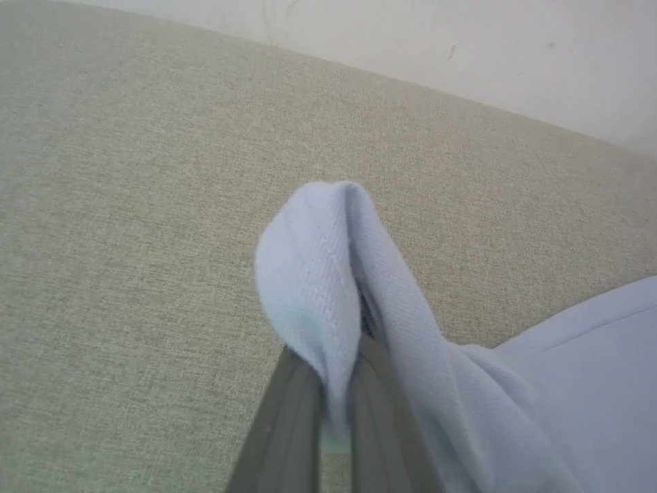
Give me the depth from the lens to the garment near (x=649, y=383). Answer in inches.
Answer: Roughly 7.0 inches from the viewpoint.
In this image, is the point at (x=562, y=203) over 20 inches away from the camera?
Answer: Nope
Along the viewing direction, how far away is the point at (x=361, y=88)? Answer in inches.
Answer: Roughly 13.2 inches.
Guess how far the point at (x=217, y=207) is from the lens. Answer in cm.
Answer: The point at (x=217, y=207) sits about 20.9 centimeters away.
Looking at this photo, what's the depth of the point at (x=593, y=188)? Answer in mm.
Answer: It's about 300 millimeters away.
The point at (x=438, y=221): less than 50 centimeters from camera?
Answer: Yep
